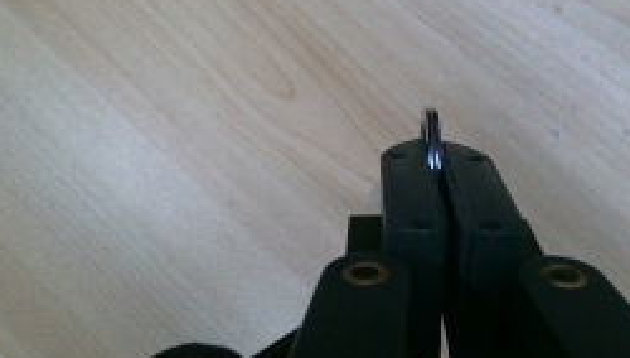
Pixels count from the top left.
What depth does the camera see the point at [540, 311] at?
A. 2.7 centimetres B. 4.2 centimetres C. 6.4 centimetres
C
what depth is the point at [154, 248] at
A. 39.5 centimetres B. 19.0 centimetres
B
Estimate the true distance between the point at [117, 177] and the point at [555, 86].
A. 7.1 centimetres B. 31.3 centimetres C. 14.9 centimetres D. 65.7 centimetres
C
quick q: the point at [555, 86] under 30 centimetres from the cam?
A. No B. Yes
B
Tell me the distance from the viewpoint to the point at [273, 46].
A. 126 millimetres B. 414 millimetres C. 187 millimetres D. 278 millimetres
C
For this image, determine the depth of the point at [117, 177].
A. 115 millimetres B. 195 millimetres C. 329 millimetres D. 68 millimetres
B
